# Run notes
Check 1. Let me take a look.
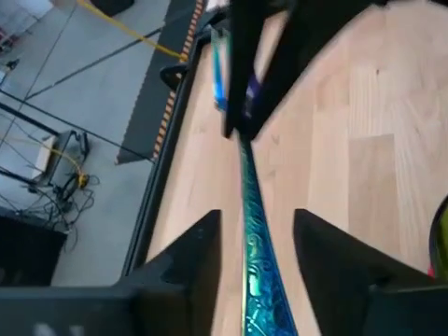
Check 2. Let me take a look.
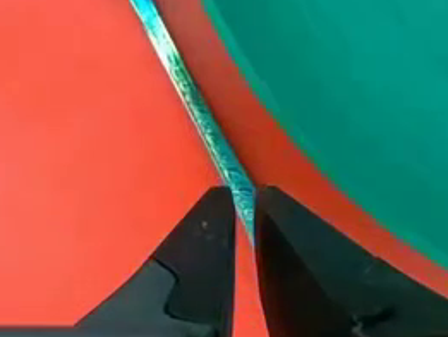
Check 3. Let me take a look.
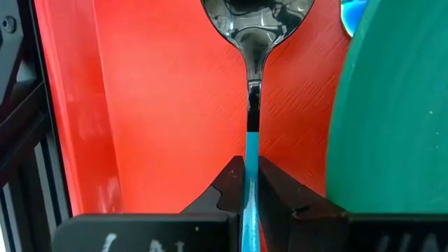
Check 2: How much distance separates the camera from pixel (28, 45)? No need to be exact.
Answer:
It's about 16 centimetres away.
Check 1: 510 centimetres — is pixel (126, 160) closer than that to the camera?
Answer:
yes
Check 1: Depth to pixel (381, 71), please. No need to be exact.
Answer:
36 centimetres, roughly.
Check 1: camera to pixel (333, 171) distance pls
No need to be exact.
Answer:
Estimated at 34 centimetres.
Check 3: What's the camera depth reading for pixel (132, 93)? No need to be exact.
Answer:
13 centimetres, roughly.
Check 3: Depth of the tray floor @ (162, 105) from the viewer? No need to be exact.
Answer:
Depth: 13 centimetres.
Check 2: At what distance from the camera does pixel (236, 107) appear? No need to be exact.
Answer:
It's 15 centimetres away.
